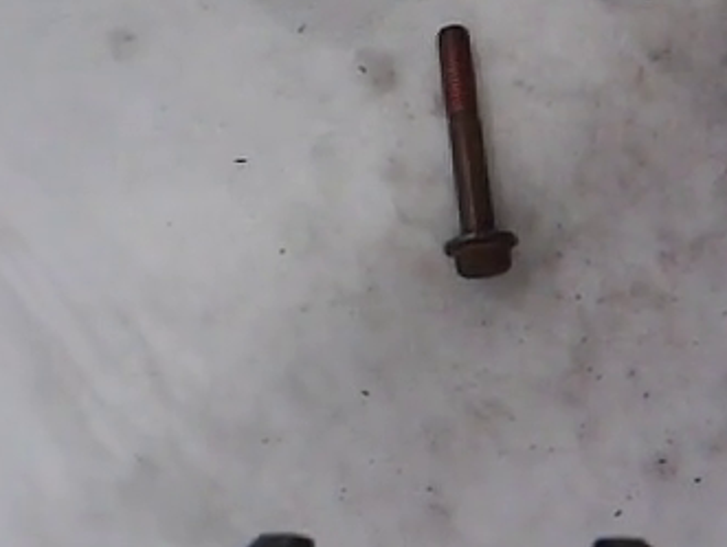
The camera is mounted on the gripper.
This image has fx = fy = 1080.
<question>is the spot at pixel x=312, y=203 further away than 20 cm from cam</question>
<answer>Yes</answer>
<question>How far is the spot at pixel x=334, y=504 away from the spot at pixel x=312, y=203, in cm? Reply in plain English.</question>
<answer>The 3D distance between the spot at pixel x=334, y=504 and the spot at pixel x=312, y=203 comes to 8.6 cm.</answer>
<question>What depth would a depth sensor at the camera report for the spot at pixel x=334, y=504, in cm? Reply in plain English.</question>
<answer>As far as I can tell, the spot at pixel x=334, y=504 is 29.8 cm from the camera.</answer>
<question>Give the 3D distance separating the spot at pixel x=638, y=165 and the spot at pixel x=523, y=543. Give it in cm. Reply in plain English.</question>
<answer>The direct distance between the spot at pixel x=638, y=165 and the spot at pixel x=523, y=543 works out to 11.3 cm.</answer>
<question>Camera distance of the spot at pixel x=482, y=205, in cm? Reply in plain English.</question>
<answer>In camera coordinates, the spot at pixel x=482, y=205 has a depth of 30.1 cm.</answer>
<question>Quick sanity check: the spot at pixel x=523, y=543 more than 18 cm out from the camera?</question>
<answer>Yes</answer>
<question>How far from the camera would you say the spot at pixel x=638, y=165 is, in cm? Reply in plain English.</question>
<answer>The distance from the camera to the spot at pixel x=638, y=165 comes out to 31.1 cm.</answer>
